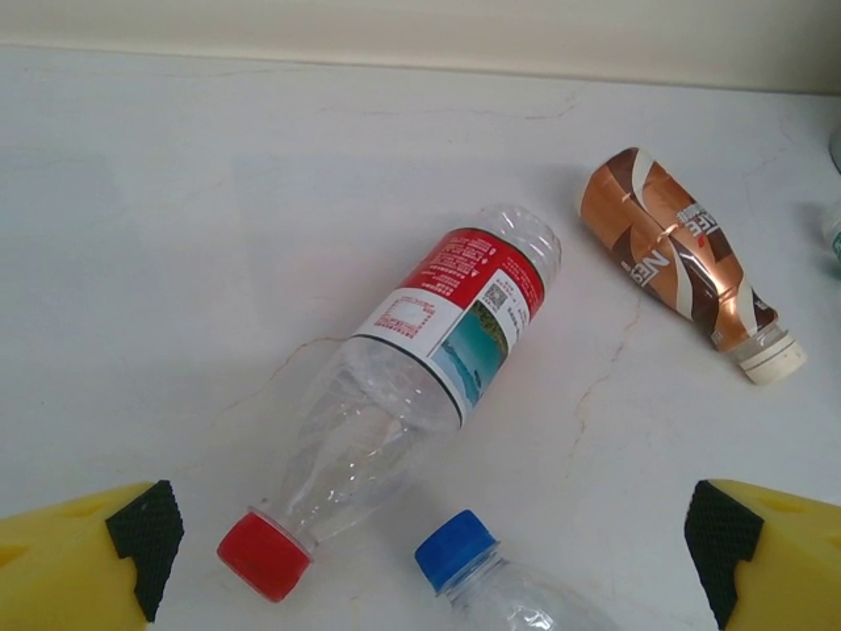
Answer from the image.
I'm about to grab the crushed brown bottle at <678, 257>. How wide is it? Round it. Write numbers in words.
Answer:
Five centimetres
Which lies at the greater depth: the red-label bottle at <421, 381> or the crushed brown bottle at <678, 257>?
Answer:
The crushed brown bottle
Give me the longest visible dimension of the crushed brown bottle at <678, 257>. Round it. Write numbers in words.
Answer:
Sixteen centimetres
